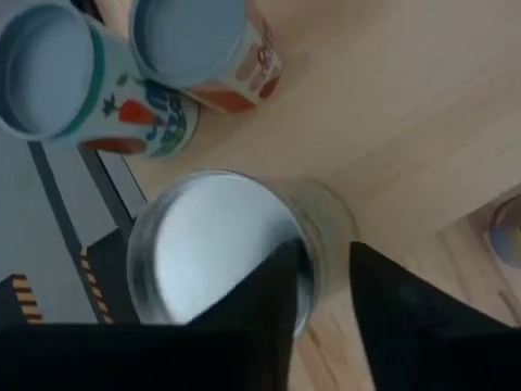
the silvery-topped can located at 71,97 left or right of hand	left
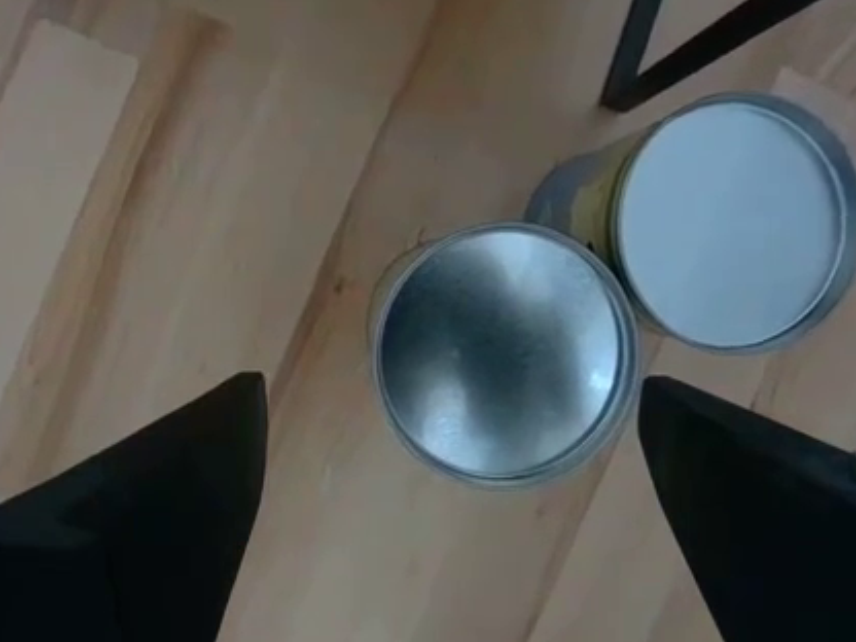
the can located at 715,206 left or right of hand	right
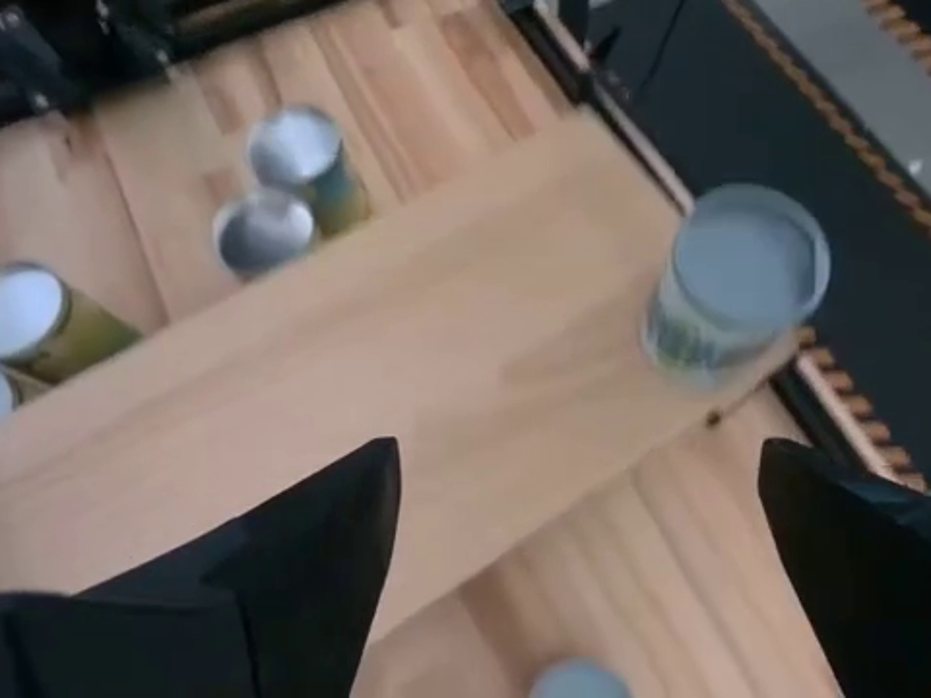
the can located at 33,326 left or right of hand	left
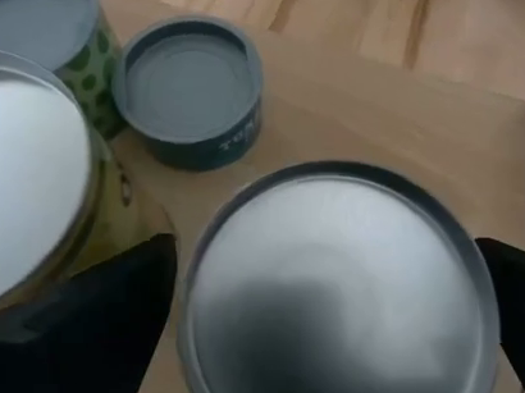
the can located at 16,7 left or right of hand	left
